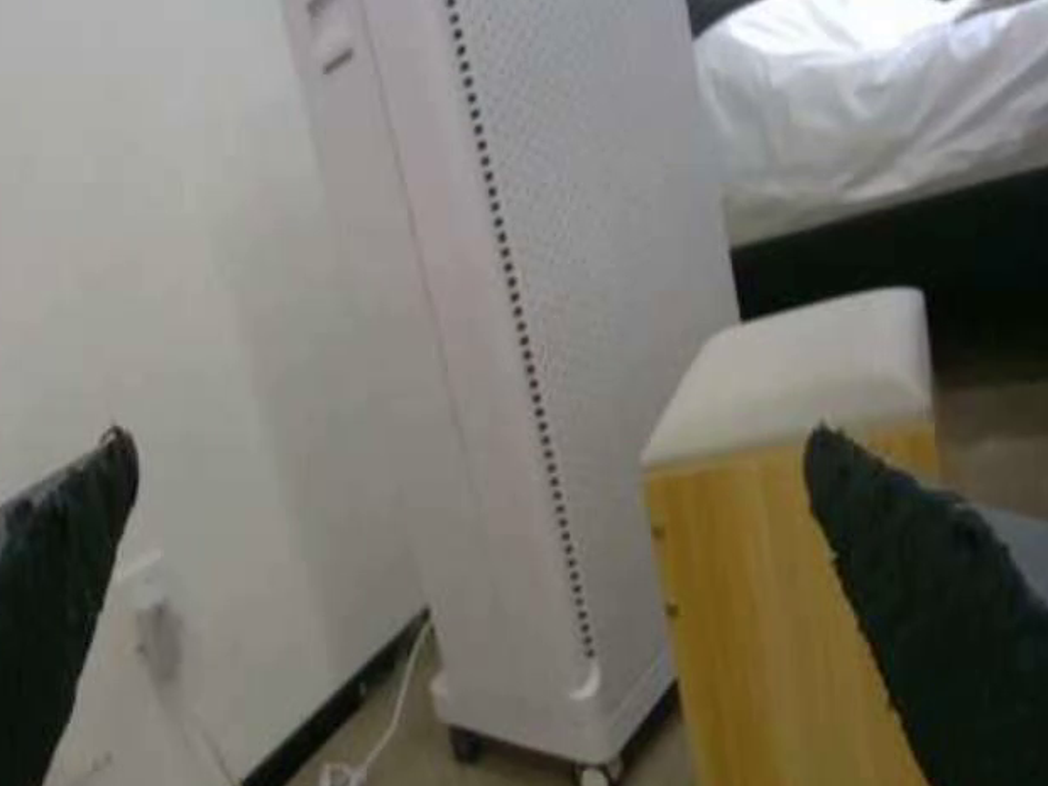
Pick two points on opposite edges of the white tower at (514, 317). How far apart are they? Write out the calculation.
Physical span ≈ 55.5 cm
Opposite edges: (371, 345), (730, 277)
Span in pixels = √((730 - 371)² + (345 - 277)²) = 365 px
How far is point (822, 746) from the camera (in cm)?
74.4
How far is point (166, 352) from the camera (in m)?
1.326
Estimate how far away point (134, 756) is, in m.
1.275
